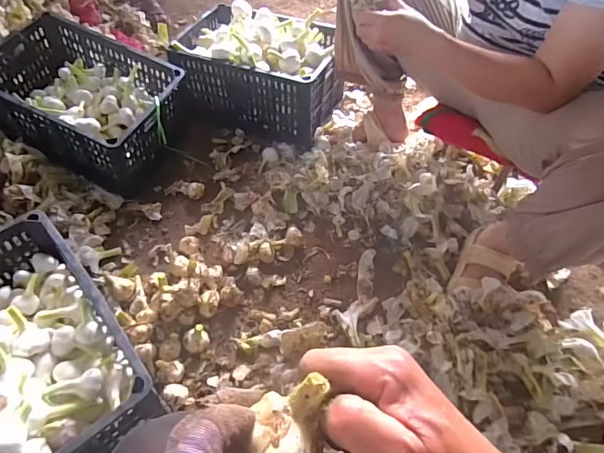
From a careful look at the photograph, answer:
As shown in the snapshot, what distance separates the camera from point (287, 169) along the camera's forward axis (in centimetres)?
112.3

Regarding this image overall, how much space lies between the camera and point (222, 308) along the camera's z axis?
0.912 metres

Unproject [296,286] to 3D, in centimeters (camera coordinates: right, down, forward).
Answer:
(-1.4, 13.1, 94.9)

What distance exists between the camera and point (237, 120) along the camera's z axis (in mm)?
1217

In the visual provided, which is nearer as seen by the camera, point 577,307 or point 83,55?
point 577,307

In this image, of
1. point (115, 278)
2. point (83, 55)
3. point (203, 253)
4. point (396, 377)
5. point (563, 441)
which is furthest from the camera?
point (83, 55)

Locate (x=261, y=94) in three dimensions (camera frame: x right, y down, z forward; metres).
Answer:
(-0.108, -0.351, 1.111)

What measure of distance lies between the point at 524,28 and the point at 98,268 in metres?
0.962

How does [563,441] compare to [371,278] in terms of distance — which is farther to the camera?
[371,278]

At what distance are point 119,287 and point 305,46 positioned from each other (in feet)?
2.513

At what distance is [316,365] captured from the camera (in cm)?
25.8

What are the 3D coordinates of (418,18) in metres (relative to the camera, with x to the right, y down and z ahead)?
(0.184, -0.330, 0.675)

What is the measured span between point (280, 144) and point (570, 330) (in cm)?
77.9

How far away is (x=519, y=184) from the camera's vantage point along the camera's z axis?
106.5cm

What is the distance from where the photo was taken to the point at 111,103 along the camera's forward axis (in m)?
1.077

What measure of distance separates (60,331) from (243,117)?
2.408 ft

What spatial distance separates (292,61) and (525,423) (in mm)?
920

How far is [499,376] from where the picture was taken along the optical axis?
833mm

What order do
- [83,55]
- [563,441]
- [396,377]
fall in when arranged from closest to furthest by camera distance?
[396,377]
[563,441]
[83,55]

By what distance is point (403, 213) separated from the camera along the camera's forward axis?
3.331 ft

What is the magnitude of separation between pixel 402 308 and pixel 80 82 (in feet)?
3.289

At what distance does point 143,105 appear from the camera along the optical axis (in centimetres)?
106.4

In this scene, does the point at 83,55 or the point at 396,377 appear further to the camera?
the point at 83,55
